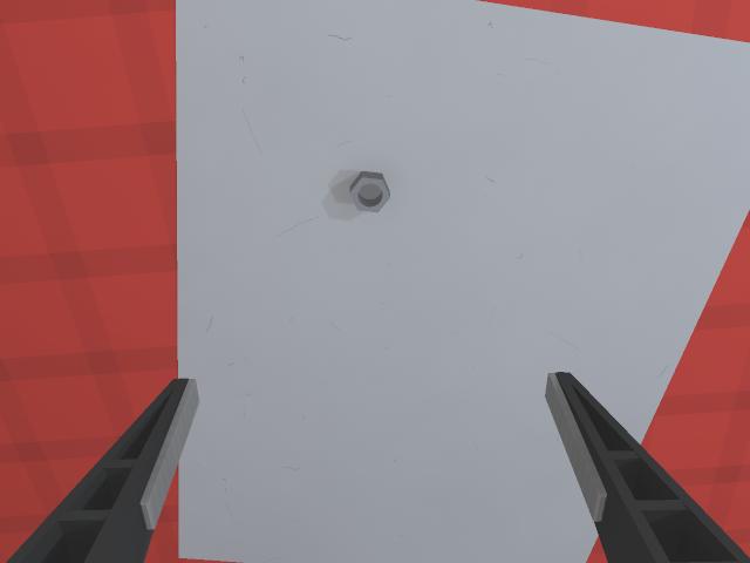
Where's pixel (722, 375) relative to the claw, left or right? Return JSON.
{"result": "right"}
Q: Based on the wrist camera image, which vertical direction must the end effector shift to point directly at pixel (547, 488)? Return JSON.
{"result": "down"}
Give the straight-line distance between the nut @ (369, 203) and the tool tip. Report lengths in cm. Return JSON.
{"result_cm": 12.4}
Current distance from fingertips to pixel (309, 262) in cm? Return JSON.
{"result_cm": 13.5}
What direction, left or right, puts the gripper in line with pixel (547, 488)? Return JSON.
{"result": "right"}
